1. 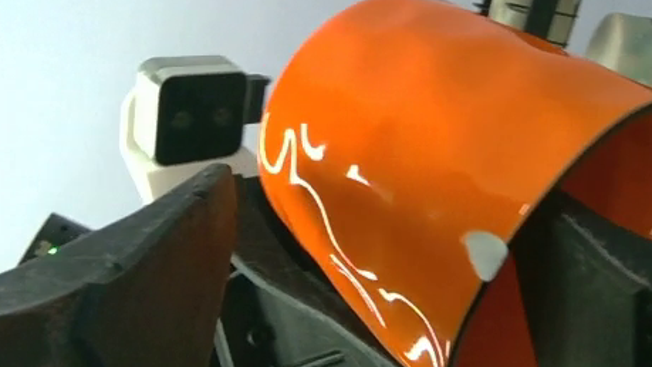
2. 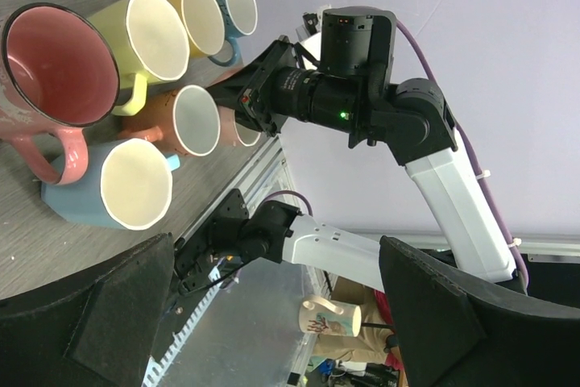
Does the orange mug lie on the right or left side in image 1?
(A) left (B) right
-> (B) right
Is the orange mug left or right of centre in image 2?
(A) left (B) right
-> (A) left
